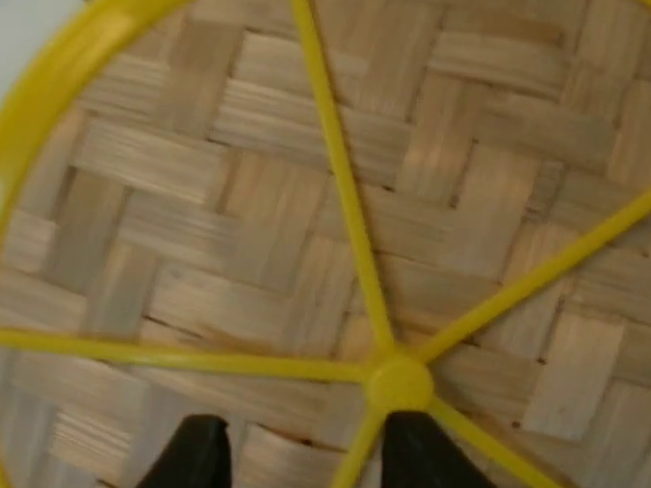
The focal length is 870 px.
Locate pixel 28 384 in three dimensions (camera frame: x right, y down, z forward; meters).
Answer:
(-0.069, 0.033, 0.198)

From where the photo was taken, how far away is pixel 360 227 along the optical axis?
0.629 feet

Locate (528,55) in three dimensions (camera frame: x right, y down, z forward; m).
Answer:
(0.043, -0.041, 0.192)

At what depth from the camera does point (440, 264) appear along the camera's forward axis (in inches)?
7.57

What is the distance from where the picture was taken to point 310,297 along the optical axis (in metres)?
0.19

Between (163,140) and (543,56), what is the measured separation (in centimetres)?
8.5

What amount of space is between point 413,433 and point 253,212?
9.6 cm

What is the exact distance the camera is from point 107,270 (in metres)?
0.20

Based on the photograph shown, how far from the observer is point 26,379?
0.20 meters

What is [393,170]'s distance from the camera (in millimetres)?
192

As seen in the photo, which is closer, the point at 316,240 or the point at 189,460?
the point at 189,460

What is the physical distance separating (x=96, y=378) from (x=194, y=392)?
0.075 feet

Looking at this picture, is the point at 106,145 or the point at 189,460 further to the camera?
the point at 106,145

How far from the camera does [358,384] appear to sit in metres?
0.19

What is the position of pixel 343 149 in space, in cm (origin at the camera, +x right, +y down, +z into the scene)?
(0.4, -2.1, 19.3)

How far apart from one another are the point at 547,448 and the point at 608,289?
3.7 centimetres

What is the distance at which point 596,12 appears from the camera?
0.19 metres

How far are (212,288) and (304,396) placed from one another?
0.104ft

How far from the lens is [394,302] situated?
0.19 m

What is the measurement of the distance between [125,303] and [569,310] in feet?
0.32

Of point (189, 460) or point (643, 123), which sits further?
point (643, 123)
